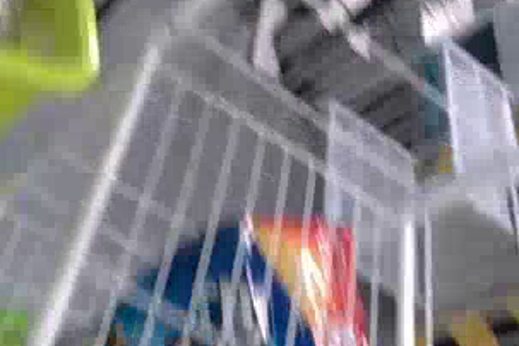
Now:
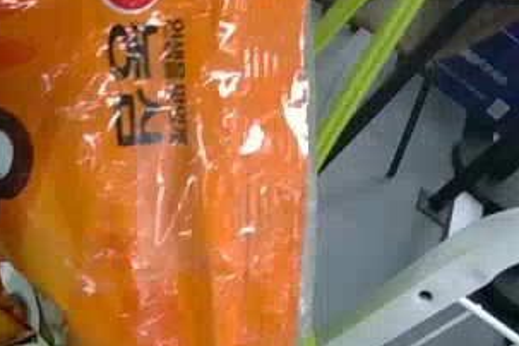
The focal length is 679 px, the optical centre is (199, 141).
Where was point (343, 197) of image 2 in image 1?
out of view
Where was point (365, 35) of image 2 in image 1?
out of view
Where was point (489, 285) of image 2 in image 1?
[291, 70]
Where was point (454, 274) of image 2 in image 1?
out of view
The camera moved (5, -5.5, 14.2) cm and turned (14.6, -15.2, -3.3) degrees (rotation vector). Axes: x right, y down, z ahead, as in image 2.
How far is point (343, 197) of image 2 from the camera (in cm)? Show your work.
Same point in image 1: out of view, so can't triangulate
Estimated depth ≈ 189.6 cm
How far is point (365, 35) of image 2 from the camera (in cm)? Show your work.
Same point in image 1: out of view, so can't triangulate
Estimated depth ≈ 245.6 cm
